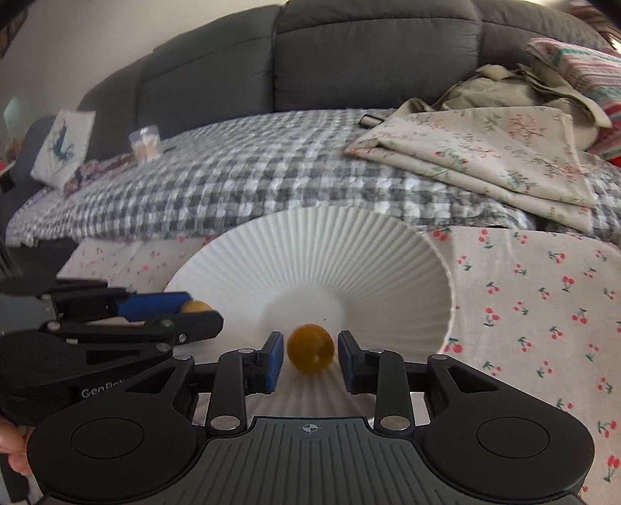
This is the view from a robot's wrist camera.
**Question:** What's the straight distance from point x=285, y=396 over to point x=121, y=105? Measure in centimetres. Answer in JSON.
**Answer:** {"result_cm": 127.8}

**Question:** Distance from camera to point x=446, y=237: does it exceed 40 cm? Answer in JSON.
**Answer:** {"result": false}

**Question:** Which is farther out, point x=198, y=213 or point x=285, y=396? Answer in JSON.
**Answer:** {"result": "point x=198, y=213"}

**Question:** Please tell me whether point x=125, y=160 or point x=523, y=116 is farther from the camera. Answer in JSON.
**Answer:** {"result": "point x=125, y=160"}

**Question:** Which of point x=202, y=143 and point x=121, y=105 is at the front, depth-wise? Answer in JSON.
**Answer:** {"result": "point x=202, y=143"}

